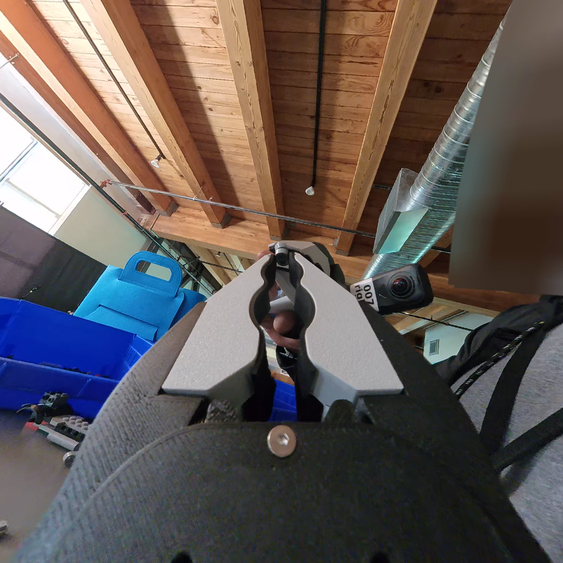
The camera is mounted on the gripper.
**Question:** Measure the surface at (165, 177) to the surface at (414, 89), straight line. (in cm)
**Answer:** 394

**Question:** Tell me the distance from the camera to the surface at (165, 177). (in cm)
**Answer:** 427

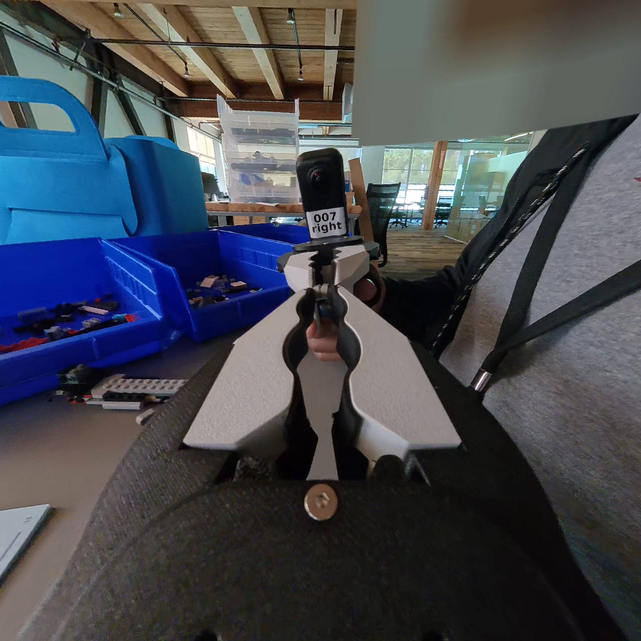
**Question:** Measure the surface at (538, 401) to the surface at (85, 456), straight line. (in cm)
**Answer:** 32

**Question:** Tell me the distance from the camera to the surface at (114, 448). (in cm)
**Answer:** 21

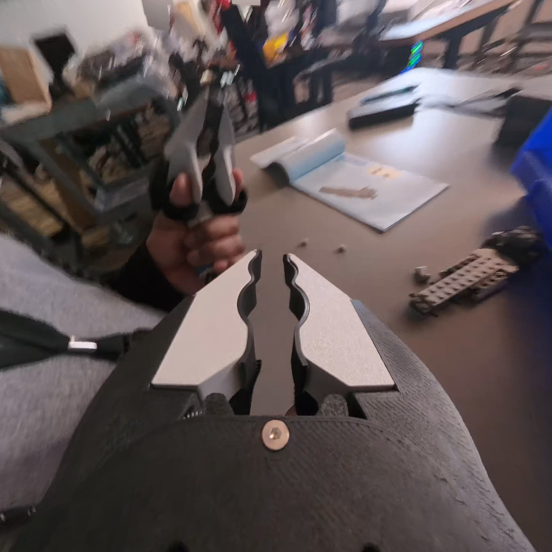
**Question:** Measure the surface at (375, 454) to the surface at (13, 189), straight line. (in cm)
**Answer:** 525

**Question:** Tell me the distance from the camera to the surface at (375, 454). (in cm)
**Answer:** 5

